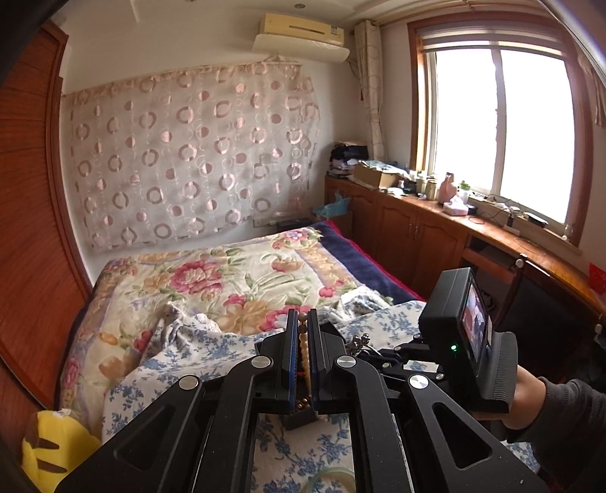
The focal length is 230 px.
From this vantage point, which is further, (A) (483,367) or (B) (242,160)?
(B) (242,160)

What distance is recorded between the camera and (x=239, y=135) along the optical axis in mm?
1705

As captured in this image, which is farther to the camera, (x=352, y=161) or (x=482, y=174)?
(x=352, y=161)

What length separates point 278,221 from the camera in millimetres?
2192

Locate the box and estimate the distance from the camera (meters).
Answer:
[299, 419], 0.237 meters

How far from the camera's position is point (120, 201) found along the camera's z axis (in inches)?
57.20

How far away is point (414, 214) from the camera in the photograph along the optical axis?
139.8 cm

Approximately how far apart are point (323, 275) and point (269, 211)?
48.28 inches

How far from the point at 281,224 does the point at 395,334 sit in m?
1.879

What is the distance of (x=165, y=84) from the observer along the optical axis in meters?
1.218

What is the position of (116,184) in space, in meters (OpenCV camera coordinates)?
(-1.517, -0.600, 1.382)

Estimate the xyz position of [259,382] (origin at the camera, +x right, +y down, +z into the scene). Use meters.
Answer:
(-0.014, 0.041, 0.068)

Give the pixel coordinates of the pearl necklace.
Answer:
[303, 343]

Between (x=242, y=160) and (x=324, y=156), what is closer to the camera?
(x=242, y=160)

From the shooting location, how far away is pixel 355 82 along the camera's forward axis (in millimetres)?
1872

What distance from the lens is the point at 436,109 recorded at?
1433 mm

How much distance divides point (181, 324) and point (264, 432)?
1.796 ft

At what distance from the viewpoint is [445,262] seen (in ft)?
4.091

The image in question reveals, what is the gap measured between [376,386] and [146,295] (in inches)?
44.64
